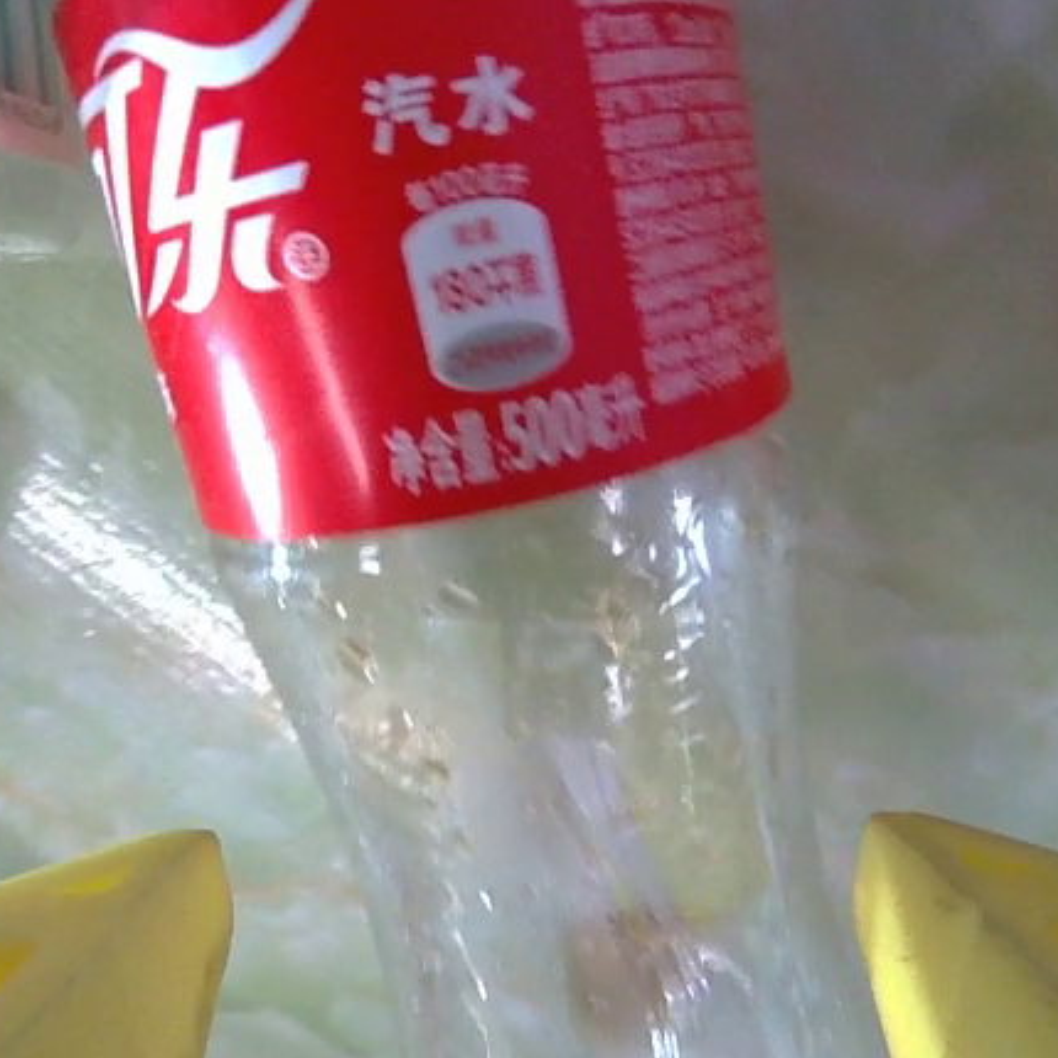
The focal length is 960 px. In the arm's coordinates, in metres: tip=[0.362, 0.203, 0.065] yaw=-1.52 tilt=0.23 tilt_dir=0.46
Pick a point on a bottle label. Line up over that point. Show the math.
Bottle label: at (421, 146)
Spot straight below the gripper: (567, 680)
Offset right in the image ≈ -0.007 m
Offset up in the image ≈ 0.065 m
Image right, in the arm's axes = (cos(yaw), sin(yaw)) = (cos(-1.52), sin(-1.52)) = (0.051, -0.999)
Image up, in the arm's axes = (-sin(yaw), cos(yaw)) = (0.999, 0.051)
Move = offset right × image right + offset up × image up = -0.007 × (0.051, -0.999) + 0.065 × (0.999, 0.051) = (0.065, 0.010) m
Goal = tip + move = (0.362, 0.203) + (0.065, 0.010) = (0.427, 0.213) m
Length of the move = √(0.065² + 0.010²) = 0.066 m
Already lined up (within 0.02 m)? 0.066 ≥ 0.02, so no
